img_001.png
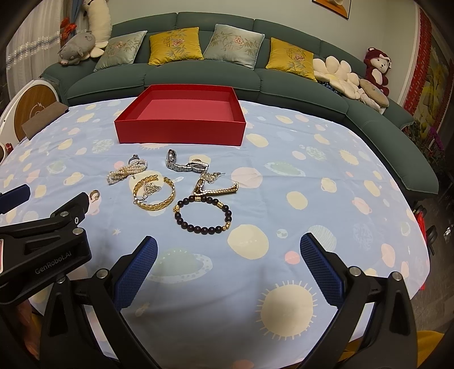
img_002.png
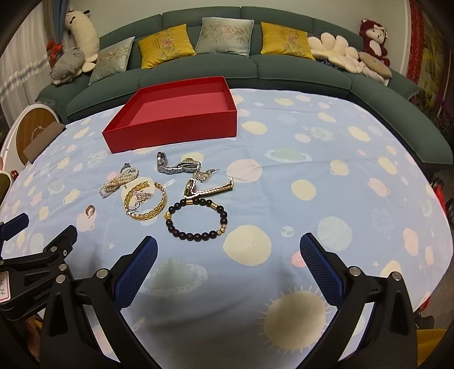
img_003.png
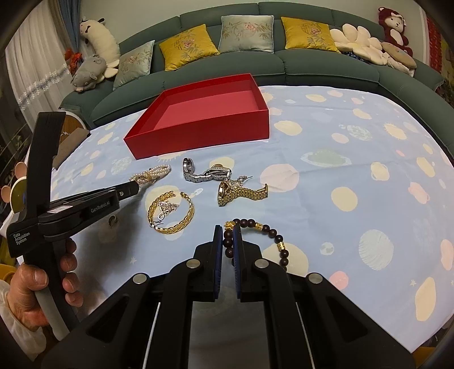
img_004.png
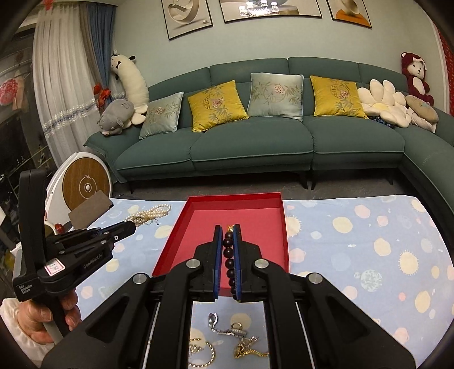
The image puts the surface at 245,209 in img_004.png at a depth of 447 mm.
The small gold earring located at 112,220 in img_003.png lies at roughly 206 mm from the camera.
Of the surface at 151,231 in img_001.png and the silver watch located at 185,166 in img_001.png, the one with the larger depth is the silver watch located at 185,166 in img_001.png.
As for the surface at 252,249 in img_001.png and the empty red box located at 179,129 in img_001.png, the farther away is the empty red box located at 179,129 in img_001.png.
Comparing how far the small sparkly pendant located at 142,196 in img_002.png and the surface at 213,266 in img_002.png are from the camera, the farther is the small sparkly pendant located at 142,196 in img_002.png.
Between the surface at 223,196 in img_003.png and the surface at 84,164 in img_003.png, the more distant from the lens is the surface at 84,164 in img_003.png.
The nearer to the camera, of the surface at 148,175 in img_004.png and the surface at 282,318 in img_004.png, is the surface at 282,318 in img_004.png.
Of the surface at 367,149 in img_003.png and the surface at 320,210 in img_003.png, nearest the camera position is the surface at 320,210 in img_003.png.
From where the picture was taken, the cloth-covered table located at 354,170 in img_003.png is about 186 mm away.
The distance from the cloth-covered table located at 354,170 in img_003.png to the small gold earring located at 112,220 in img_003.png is 340 mm.
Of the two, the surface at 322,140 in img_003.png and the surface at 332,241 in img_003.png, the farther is the surface at 322,140 in img_003.png.
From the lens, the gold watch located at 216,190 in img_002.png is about 210 mm away.
